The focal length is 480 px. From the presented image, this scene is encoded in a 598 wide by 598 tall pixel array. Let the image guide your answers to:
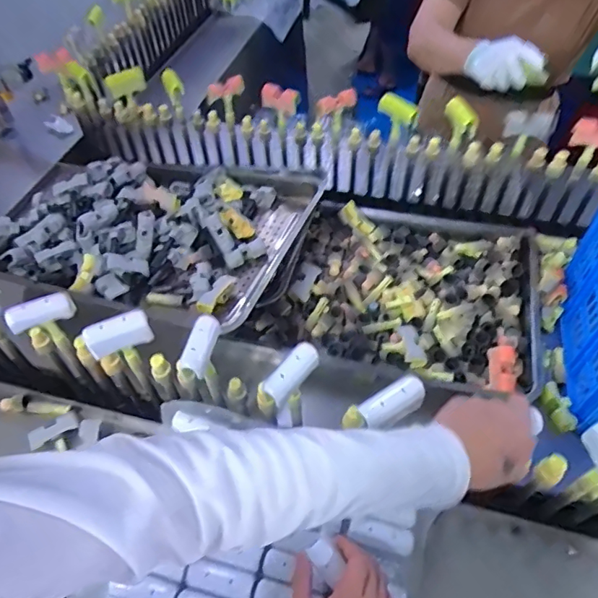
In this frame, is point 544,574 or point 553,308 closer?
point 544,574

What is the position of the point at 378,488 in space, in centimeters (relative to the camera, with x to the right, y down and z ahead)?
(6.7, 15.9, 40.8)

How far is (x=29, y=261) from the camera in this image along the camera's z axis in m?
0.87

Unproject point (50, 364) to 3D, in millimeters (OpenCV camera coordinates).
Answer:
(-404, 106, 787)

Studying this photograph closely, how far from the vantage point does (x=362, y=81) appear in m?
2.18

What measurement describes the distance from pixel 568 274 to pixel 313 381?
509 millimetres

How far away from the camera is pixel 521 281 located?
35.34 inches

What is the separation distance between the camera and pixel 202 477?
350 millimetres

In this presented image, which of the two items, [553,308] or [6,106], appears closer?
[553,308]

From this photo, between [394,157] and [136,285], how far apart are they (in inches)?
22.49

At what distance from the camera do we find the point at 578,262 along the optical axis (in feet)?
2.81

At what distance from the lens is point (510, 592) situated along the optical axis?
2.385 feet

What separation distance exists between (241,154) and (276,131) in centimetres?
10.3

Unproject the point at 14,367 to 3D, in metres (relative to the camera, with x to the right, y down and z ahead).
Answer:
(-0.489, 0.118, 0.833)

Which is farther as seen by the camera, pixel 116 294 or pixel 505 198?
pixel 505 198

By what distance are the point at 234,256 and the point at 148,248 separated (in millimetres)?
171

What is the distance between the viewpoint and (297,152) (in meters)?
1.06

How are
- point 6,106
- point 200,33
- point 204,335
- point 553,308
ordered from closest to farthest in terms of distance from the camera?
point 204,335 → point 553,308 → point 6,106 → point 200,33

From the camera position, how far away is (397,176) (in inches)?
40.91

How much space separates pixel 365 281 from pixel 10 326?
1.903 feet

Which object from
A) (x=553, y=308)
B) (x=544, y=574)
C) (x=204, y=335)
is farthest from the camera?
(x=553, y=308)

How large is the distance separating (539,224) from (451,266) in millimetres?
231

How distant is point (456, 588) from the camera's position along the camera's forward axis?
0.77 m
